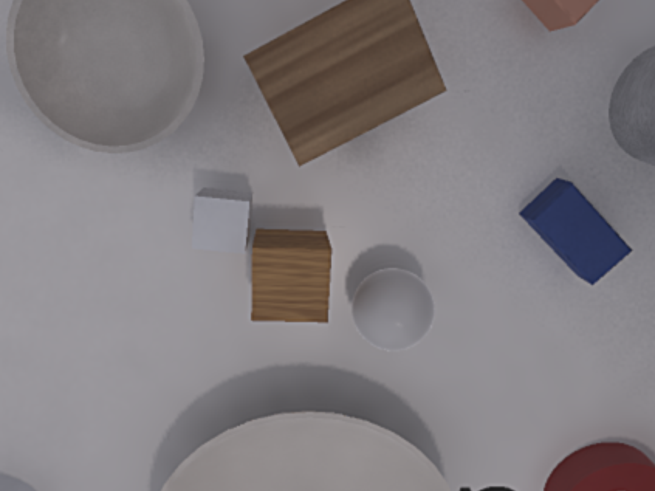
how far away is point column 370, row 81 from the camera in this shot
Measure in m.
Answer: 0.202
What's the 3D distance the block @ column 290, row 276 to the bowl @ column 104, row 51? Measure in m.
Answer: 0.129
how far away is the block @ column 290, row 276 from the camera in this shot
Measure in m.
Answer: 0.237
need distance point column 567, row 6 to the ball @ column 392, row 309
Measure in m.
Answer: 0.145
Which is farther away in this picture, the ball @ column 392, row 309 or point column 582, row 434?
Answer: point column 582, row 434
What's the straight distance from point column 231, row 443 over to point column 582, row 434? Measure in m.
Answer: 0.199
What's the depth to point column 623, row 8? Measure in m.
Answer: 0.253
